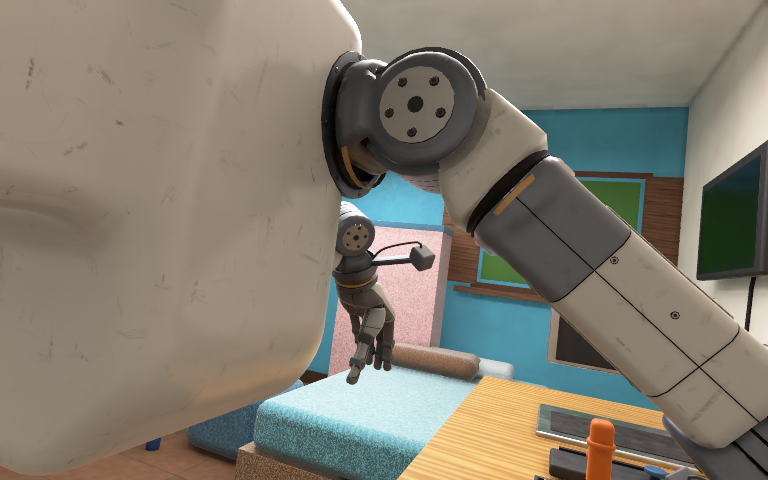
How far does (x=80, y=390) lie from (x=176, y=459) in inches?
104.84

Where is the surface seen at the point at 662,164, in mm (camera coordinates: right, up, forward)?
(2138, 580, 3317)

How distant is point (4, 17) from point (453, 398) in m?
2.71

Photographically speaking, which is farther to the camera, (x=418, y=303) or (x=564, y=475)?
(x=418, y=303)

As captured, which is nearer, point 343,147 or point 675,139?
point 343,147

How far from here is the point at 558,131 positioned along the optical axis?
3.62 meters

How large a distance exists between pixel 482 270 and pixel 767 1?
2.38 m

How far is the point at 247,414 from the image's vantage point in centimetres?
236.6

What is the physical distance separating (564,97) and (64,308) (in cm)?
376.5

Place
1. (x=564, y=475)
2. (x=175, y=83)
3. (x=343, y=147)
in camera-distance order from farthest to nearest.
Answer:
1. (x=564, y=475)
2. (x=343, y=147)
3. (x=175, y=83)

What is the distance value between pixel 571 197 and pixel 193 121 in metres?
0.20

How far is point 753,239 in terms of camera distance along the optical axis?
1733mm

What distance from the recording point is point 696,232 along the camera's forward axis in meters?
2.83

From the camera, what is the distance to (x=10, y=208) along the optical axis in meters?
0.15

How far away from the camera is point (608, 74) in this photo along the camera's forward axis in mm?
2980

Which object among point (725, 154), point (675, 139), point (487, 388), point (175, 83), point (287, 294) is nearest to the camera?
point (175, 83)

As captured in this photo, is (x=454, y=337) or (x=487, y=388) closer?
(x=487, y=388)

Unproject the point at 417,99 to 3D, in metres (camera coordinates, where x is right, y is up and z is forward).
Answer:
(0.020, 0.086, 0.263)

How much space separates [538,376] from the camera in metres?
3.46

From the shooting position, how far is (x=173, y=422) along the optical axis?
0.738 feet

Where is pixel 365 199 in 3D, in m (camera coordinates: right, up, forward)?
(-0.180, 0.394, 4.204)

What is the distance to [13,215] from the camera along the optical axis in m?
0.18

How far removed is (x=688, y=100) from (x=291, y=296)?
389.0cm
